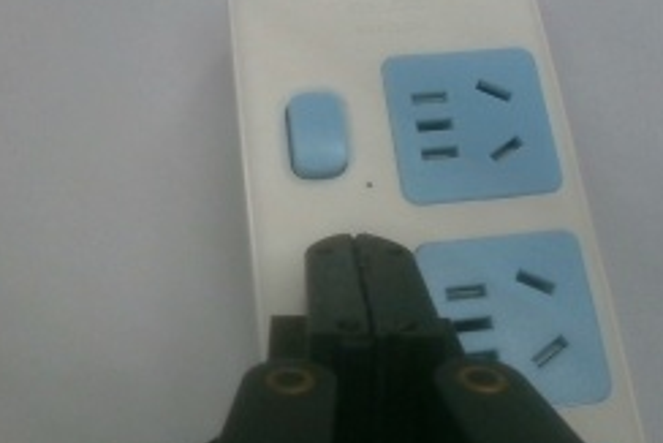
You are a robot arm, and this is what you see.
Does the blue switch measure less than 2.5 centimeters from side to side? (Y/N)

Y

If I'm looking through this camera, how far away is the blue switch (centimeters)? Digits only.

12.2

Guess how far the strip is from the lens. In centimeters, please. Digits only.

13.2

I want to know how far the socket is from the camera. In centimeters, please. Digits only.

11.5

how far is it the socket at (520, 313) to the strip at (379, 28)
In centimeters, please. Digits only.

6.9

